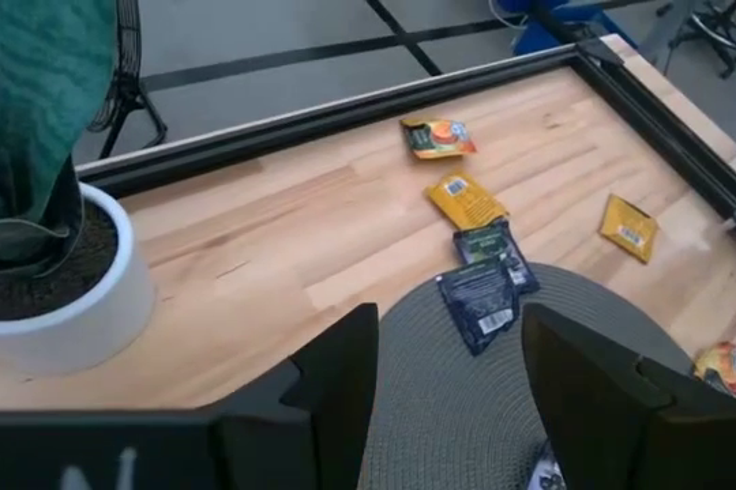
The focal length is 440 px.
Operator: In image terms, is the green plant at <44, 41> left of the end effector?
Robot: yes
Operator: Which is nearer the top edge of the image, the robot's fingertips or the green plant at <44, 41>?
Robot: the green plant at <44, 41>
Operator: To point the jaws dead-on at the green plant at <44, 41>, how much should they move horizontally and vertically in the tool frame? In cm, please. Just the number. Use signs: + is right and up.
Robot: (-15.2, 7.3)
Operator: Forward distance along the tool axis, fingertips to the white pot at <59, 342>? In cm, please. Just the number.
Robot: 10.6
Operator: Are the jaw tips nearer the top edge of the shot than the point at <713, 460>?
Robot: yes
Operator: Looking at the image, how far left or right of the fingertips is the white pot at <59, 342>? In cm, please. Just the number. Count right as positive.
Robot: -20.0
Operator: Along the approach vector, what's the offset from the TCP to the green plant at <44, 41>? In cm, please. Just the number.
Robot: 8.8
